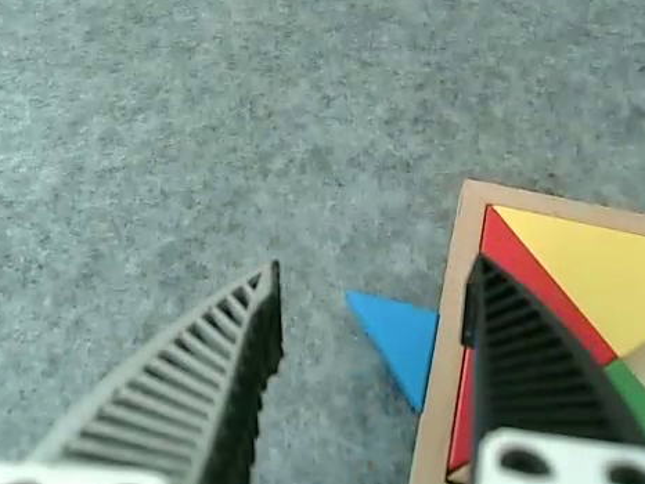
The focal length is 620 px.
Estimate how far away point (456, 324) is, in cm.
21.5
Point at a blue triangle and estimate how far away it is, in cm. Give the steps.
Pixel: (403, 340)
Edges: (381, 353), (436, 319)
Span in the image = sqrt((436 - 381)^2 + (353 - 319)^2) = 65 px
Real span: about 2.3 cm
Distance = focal length * real span / span in the image = 620 * 2.3 / 65 = 21.9 cm
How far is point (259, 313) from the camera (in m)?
0.111
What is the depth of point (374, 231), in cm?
24.3
